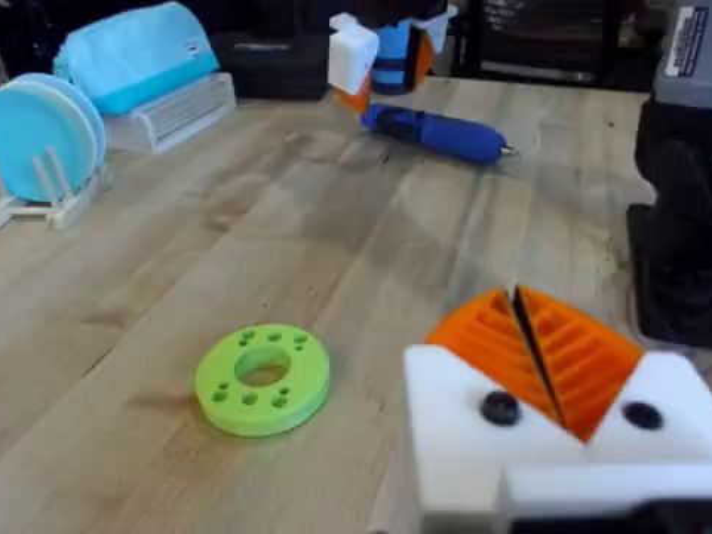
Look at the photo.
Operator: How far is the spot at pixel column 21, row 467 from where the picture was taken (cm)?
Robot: It's roughly 33.4 cm from the lens.
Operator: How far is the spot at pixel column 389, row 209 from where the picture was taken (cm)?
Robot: It's roughly 56.9 cm from the lens.
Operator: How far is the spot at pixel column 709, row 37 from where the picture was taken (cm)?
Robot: It's roughly 35.4 cm from the lens.
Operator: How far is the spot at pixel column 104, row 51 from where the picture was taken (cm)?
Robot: It's roughly 65.5 cm from the lens.
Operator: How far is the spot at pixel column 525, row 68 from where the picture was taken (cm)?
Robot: It's roughly 169.6 cm from the lens.
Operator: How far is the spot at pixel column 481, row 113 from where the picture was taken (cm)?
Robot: It's roughly 78.9 cm from the lens.
